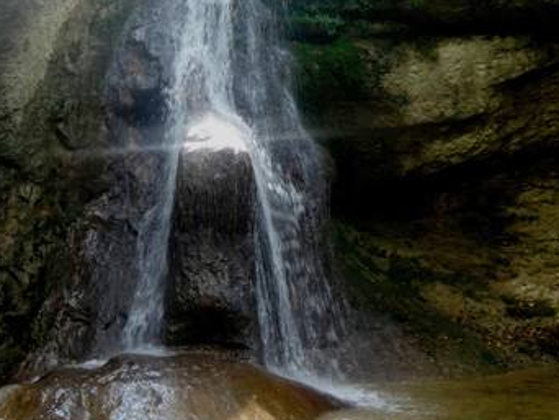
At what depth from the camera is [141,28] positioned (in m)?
9.98

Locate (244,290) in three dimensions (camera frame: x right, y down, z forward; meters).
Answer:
(-0.40, 0.89, 7.59)

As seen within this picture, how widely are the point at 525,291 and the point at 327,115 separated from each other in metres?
3.71

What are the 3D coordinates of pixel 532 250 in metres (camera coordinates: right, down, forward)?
(3.60, 0.60, 10.40)

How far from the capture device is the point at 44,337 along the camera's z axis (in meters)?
7.53

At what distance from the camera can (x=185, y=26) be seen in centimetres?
1008

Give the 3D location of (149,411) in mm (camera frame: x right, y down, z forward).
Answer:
(-1067, 1653, 5535)

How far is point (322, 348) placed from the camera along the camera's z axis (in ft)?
27.3

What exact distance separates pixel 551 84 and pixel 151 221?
611 cm

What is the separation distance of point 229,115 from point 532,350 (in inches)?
199

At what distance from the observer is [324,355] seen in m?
8.25

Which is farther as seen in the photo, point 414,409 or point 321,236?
point 321,236

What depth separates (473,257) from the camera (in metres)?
10.5

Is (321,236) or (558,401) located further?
(321,236)

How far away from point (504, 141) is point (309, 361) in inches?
183

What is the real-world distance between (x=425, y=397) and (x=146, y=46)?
6023mm

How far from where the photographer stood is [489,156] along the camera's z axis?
413 inches

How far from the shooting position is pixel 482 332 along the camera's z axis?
9.59 meters

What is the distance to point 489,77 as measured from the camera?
1021 cm

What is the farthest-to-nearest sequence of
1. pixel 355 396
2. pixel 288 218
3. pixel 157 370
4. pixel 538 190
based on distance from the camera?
1. pixel 538 190
2. pixel 288 218
3. pixel 355 396
4. pixel 157 370

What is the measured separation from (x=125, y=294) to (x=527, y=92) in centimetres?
645

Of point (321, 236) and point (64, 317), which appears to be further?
point (321, 236)

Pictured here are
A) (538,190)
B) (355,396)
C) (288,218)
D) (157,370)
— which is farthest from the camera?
(538,190)
